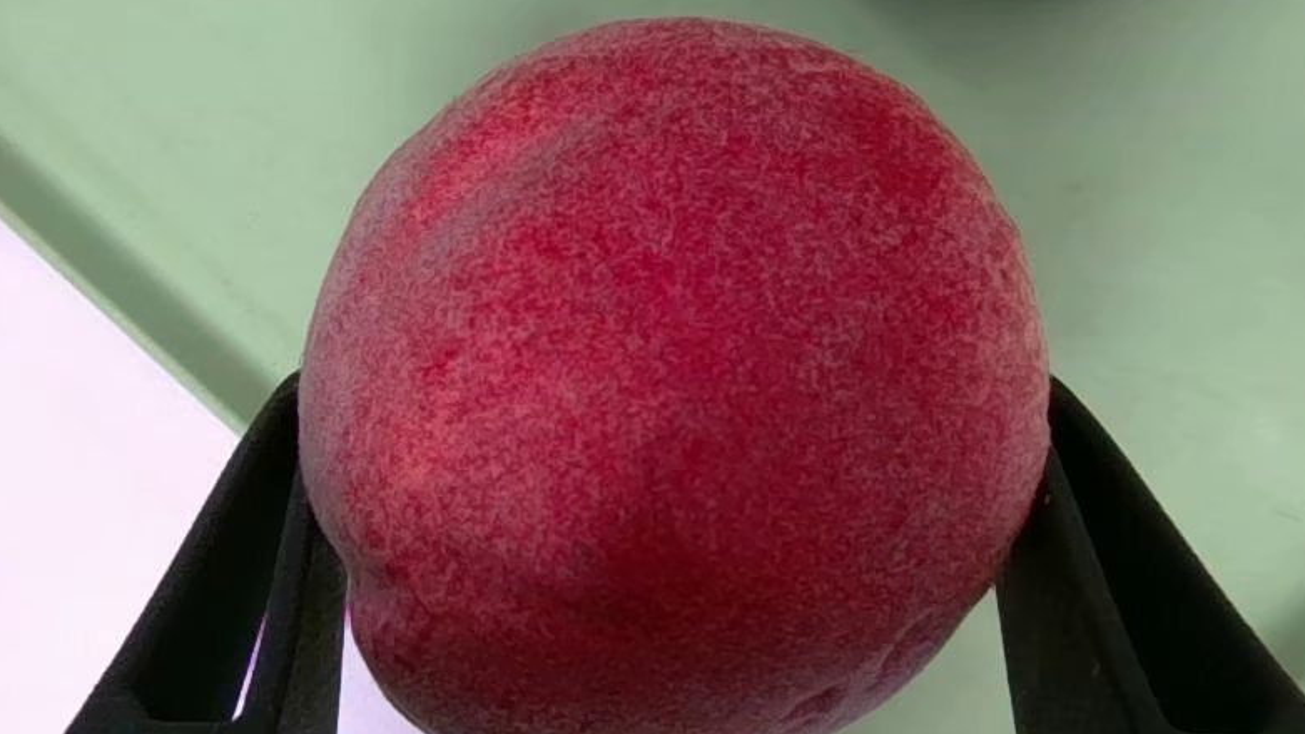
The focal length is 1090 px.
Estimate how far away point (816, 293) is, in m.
0.083
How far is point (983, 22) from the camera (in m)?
0.171
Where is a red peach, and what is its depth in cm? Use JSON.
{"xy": [672, 398], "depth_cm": 8.2}
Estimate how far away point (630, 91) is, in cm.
9.0
